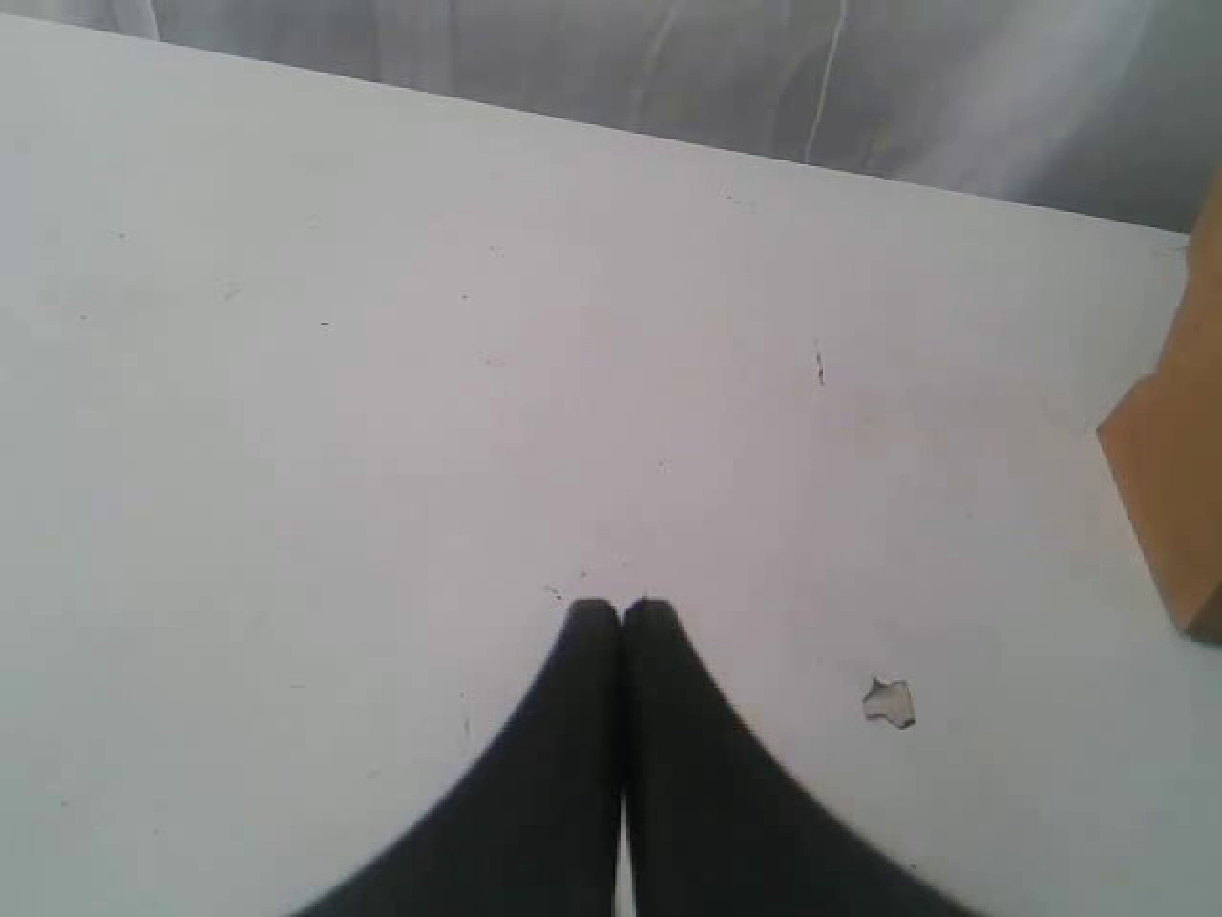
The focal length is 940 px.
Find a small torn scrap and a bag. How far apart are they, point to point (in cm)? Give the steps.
Small torn scrap: pixel (888, 703), depth ~ 37.0 cm
Bag: pixel (1165, 497), depth ~ 44.1 cm
Gap across the image ~ 16.7 cm
Depth gap = 44.1 - 37.0 = 7.1 cm
Distance = sqrt(gap across the image**2 + depth gap**2) = sqrt(16.7**2 + 7.1**2) = 18.1 cm
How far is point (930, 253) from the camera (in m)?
0.66
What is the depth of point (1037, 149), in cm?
77.3
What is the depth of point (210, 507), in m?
0.40
